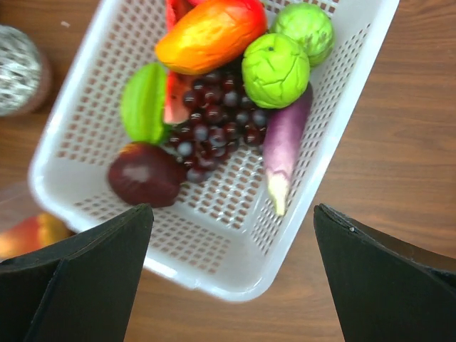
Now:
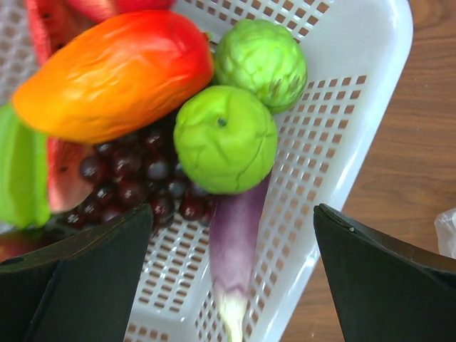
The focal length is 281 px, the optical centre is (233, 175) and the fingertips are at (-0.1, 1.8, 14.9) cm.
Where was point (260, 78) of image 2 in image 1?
[298, 33]
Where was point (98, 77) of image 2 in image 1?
[202, 25]
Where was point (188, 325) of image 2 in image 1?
[247, 236]
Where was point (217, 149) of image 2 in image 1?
[267, 62]
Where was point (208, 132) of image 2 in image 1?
[262, 53]
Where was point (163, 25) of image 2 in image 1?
out of view
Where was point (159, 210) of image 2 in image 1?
[230, 129]
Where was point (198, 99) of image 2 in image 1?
[257, 40]
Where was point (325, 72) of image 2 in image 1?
[348, 34]
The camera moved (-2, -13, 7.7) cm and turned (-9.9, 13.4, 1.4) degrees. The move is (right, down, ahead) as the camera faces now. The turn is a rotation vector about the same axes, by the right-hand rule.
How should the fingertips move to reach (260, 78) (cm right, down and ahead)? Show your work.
Same point in image 1: (298, 33)
Lens distortion: small
Without the rotation = (298, 33) rotated by (9.9, -13.4, -1.4) degrees = (230, -31)
Parallax in y = -31 - 78 = -109 px
Pixels from centre = -31 - 175 = -206 px
Depth = (focal length * move down - pixels from centre * move ahead) / parallax = (281 * (-13) - (-206) * 7.7) / (-109) = (-3653 - (-1586.2)) / (-109) = -2066.8 / (-109) = 19.0 cm
Right of the camera = (x - centre x) * depth / focal length = (260 - 233) * 19.0 / 281 = 1.8 cm
Down from the camera = (y - centre y) * depth / focal length = (78 - 175) * 19.0 / 281 = -6.6 cm
From the fingertips = (right, down, depth) - fingertips = (1.8, -6.6, 19.0) - (-0.1, 1.8, 14.9) = (1.9, -8.4, 4.1) cm
Between the fingers? no
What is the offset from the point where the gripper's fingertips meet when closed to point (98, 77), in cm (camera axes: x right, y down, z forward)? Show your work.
Same point in image 1: (202, 25)
Lens distortion: small
Without the rotation = (202, 25) rotated by (9.9, -13.4, -1.4) degrees = (119, -55)
Parallax in y = -55 - 77 = -132 px
Pixels from centre = -55 - 175 = -230 px
Depth = (focal length * move down - pixels from centre * move ahead) / parallax = (281 * (-13) - (-230) * 7.7) / (-132) = (-3653 - (-1771)) / (-132) = -1882 / (-132) = 14.3 cm
Right of the camera = (x - centre x) * depth / focal length = (98 - 233) * 14.3 / 281 = -6.9 cm
Down from the camera = (y - centre y) * depth / focal length = (77 - 175) * 14.3 / 281 = -5.0 cm
From the fingertips = (right, down, depth) - fingertips = (-6.9, -5.0, 14.3) - (-0.1, 1.8, 14.9) = (-6.8, -6.8, -0.6) cm
Between the fingers? no
